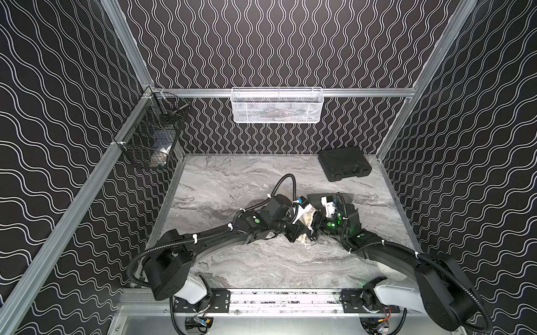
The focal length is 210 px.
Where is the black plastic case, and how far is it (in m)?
(339, 163), 1.119 m
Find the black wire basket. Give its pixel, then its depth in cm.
(159, 112), 97.9 cm
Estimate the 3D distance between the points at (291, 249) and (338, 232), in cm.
24.1
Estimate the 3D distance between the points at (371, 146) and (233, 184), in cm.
82.9
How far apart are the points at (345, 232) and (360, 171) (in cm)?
50.9
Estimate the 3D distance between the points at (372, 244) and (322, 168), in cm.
60.2
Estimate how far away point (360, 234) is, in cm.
67.7
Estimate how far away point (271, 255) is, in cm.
86.7
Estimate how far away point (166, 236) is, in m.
0.45
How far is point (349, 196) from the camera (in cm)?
98.6
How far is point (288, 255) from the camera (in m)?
0.87
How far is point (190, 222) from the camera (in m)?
0.96
